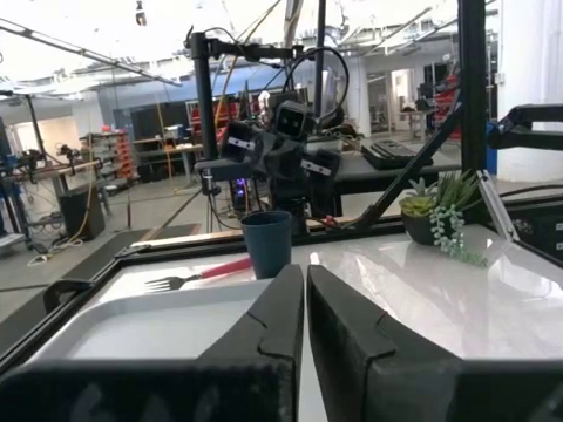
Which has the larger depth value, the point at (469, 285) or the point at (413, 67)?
point at (413, 67)
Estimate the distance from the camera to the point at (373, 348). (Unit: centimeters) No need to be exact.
6
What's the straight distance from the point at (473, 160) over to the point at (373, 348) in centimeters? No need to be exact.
72
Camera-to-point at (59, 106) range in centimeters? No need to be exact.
442
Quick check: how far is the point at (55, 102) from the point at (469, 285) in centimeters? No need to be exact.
507
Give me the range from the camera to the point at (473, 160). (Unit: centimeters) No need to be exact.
69
